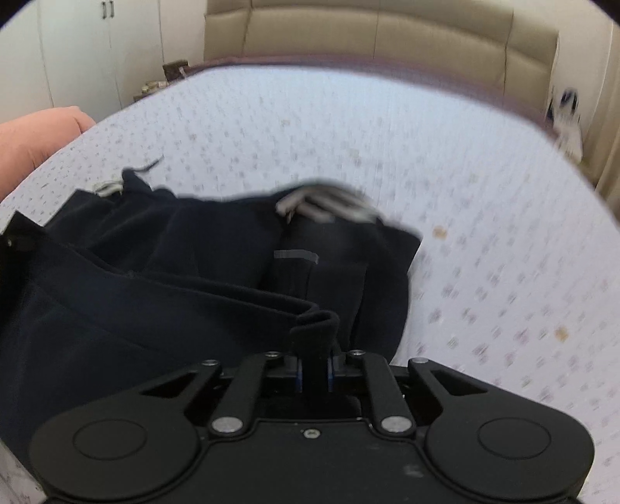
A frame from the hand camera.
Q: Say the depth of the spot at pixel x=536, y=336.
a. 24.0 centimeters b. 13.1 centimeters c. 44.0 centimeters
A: a
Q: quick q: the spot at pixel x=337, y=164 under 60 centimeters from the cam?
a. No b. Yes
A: b
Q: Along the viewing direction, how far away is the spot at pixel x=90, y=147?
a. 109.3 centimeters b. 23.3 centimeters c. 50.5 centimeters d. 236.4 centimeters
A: c
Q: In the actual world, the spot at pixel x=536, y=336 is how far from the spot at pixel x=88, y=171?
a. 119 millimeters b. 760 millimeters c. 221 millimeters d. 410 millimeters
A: b
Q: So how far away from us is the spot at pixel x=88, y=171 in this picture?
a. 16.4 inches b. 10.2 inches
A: a
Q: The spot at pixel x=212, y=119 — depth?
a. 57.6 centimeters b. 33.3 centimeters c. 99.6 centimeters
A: a
